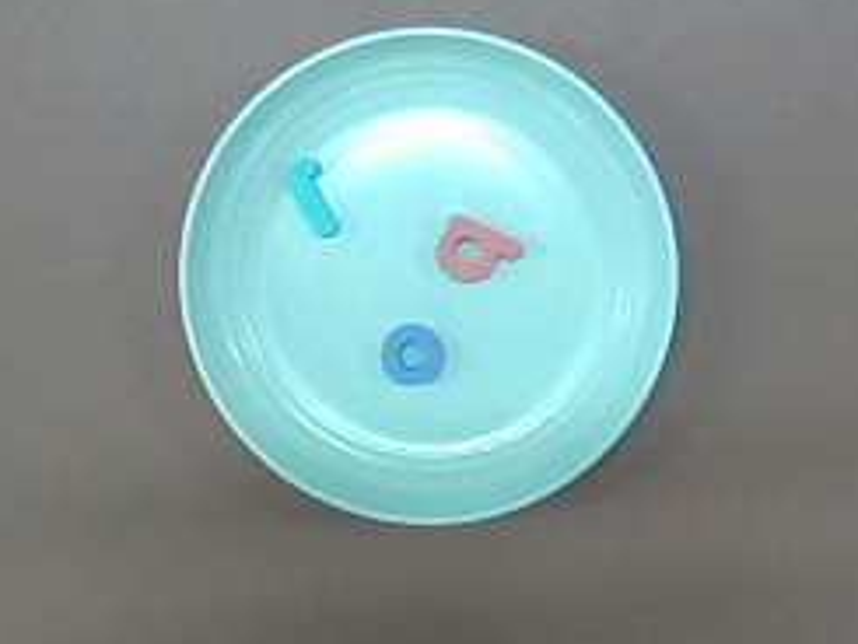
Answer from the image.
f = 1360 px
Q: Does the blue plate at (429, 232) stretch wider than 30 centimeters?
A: No
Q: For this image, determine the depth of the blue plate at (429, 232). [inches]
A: About 21.8 inches from the camera.
